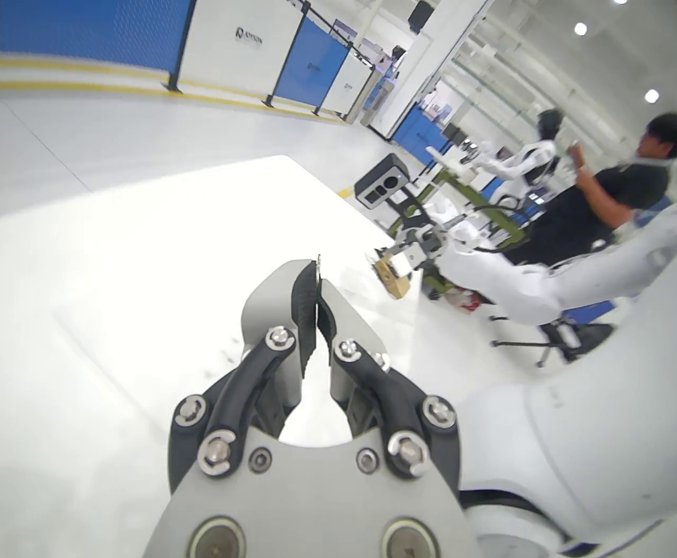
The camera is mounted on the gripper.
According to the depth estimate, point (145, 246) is 338 mm from the camera.
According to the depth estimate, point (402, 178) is 314 mm from the camera.
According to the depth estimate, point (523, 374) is 2366 mm from the camera.
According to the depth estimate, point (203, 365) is 282 mm from the camera.
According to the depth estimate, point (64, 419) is 183 mm from the camera.
